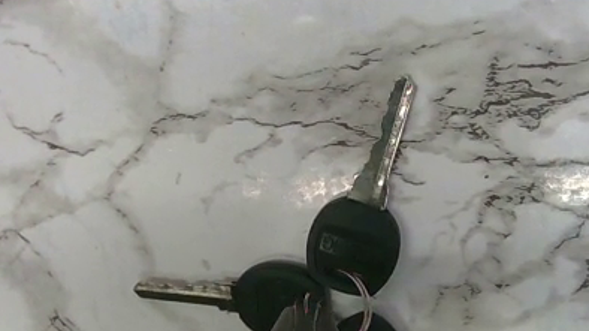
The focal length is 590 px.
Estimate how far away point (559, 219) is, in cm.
15.8
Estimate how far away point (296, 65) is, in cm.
15.9
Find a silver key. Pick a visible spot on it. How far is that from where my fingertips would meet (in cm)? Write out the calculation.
Where the fingertips would meet: at (308, 322), depth ≈ 14.9 cm
Silver key: at (369, 189), depth ≈ 16.7 cm
Ahead = object depth - fingertip depth = 16.7 - 14.9 = 1.8 cm
Right of the fingertips ≈ 1.7 cm
Down from the fingertips ≈ -3.5 cm
Total distance = √(ahead² + right² + down²) = √(1.8² + 1.7² + (-3.5)²) = 4.3 cm
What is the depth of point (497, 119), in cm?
15.2
